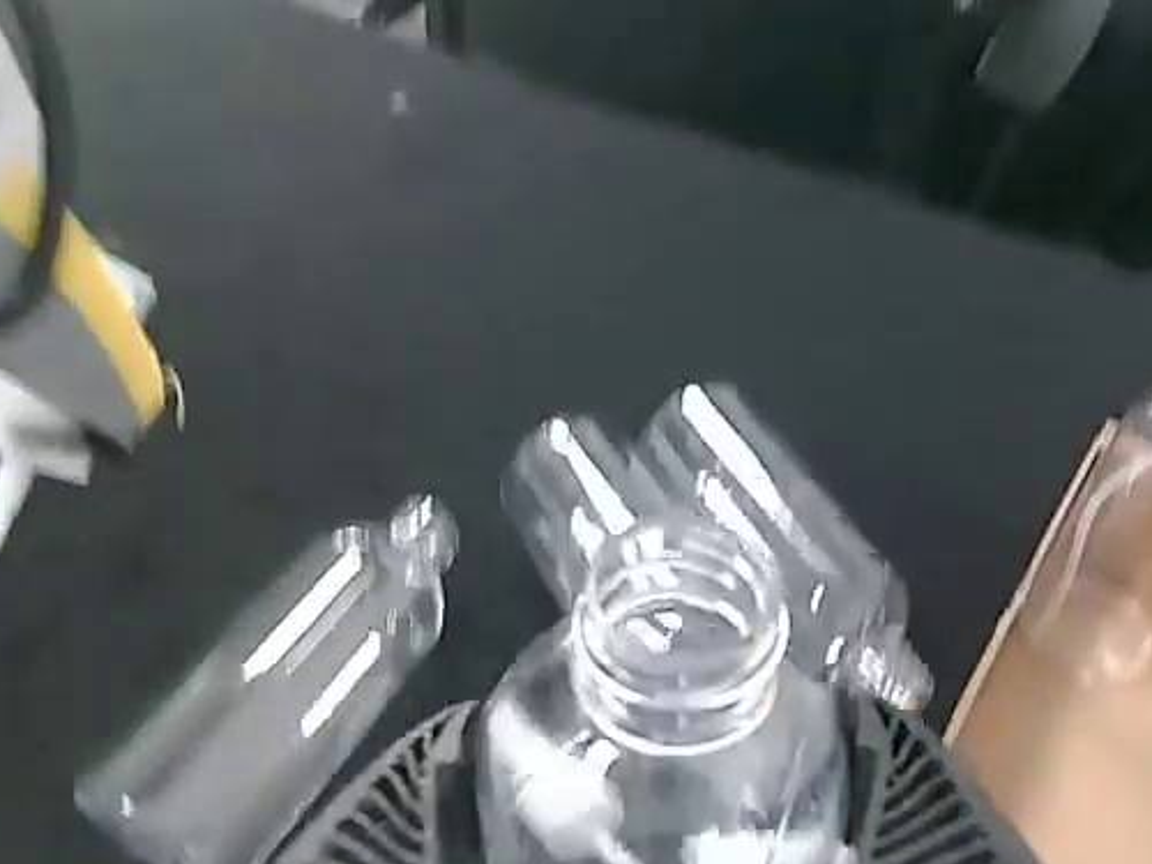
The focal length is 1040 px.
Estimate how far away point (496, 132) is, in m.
0.412
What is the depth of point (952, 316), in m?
0.370
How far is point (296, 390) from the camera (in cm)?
33.1
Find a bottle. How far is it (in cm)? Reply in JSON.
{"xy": [210, 782], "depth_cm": 23.3}
